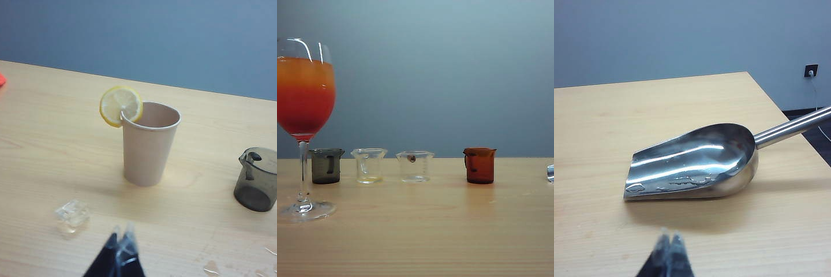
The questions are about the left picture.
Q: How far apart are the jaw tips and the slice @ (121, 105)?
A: Roughly 23.5 centimetres.
